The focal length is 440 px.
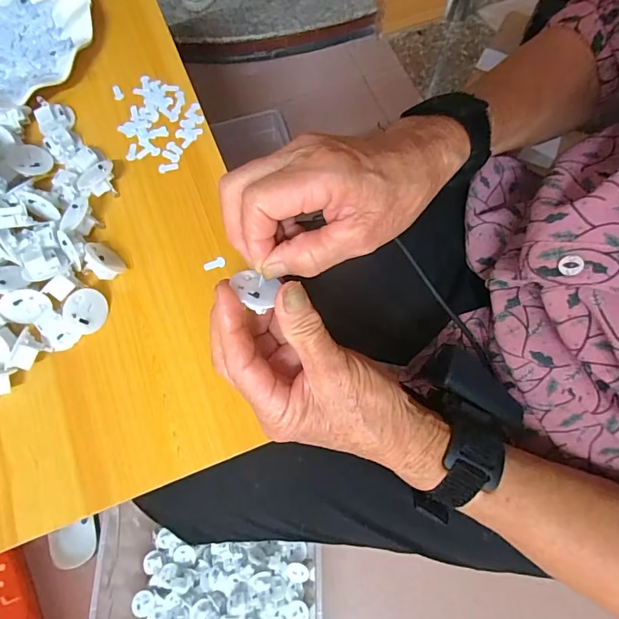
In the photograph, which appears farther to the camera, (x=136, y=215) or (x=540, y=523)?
(x=136, y=215)

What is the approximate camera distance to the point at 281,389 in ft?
0.82

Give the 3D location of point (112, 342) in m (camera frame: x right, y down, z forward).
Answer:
(-0.148, 0.024, 0.322)

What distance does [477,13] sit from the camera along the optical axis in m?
1.09

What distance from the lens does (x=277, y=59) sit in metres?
1.06

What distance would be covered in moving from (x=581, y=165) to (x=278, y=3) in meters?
0.99

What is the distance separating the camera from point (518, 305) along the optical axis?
0.32 meters

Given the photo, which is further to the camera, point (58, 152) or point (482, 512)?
point (58, 152)

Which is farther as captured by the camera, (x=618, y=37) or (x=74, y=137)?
(x=74, y=137)

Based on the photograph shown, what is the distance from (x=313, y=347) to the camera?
0.25 metres

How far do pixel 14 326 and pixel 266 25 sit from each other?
3.179 feet

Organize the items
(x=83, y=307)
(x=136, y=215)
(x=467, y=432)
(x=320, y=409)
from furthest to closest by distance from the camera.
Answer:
(x=136, y=215) → (x=83, y=307) → (x=467, y=432) → (x=320, y=409)

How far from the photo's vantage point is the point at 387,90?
40.73 inches

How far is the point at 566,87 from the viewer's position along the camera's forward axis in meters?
0.30

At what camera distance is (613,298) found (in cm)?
25.2

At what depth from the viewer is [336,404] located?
246mm

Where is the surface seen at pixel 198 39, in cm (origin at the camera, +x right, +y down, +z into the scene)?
(-26.3, -63.5, 100.3)

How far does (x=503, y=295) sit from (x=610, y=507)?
0.14m

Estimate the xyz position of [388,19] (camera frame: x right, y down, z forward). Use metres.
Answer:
(0.181, -0.676, 1.009)

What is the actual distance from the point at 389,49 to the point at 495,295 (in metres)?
0.98

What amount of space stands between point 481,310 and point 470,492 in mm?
155

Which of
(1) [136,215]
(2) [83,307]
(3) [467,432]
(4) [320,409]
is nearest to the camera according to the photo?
(4) [320,409]

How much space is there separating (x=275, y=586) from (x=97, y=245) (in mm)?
574
